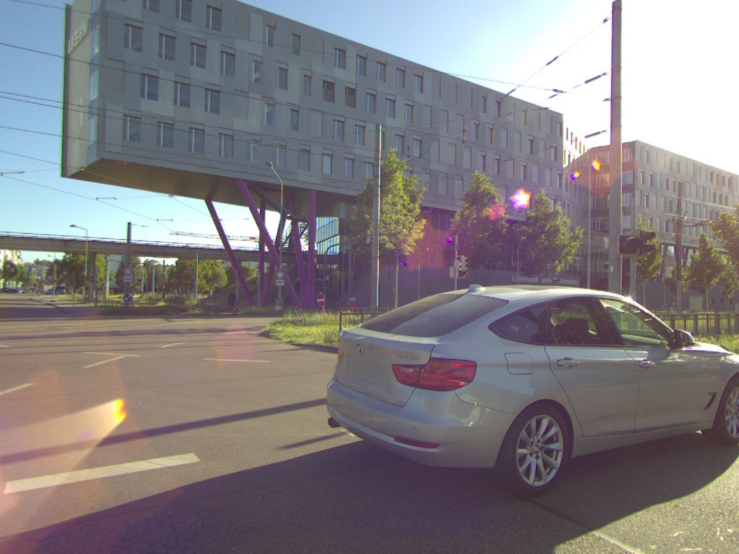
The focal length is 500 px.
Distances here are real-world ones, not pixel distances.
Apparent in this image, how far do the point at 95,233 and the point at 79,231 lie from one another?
168 centimetres

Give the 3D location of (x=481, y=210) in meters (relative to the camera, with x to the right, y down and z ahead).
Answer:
(10.47, -6.00, 47.02)

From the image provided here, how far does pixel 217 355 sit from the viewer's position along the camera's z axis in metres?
10.1

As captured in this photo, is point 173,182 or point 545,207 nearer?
point 173,182

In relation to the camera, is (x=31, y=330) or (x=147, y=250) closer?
(x=31, y=330)

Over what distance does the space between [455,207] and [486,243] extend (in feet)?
21.7

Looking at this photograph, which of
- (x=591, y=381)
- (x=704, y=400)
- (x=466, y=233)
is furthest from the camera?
(x=466, y=233)

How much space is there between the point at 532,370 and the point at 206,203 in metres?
58.2

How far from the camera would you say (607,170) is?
13620 millimetres

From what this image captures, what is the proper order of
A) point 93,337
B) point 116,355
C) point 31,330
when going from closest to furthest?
point 116,355
point 93,337
point 31,330

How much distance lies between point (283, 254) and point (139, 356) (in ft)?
208

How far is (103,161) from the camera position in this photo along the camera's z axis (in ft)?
141

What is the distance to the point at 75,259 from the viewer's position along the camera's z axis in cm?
6713

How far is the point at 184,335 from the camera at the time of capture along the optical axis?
14116 mm

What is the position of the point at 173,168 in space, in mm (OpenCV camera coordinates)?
(-17766, -9430, 44427)

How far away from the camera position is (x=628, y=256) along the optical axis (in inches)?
429

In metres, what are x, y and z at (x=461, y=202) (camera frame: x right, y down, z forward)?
(9.51, -7.38, 51.54)

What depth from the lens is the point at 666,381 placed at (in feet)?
14.8

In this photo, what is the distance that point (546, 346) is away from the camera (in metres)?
3.86

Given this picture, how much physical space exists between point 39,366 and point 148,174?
141 feet

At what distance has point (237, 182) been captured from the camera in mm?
47041

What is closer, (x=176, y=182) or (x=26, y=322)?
(x=26, y=322)

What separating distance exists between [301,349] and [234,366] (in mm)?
6380
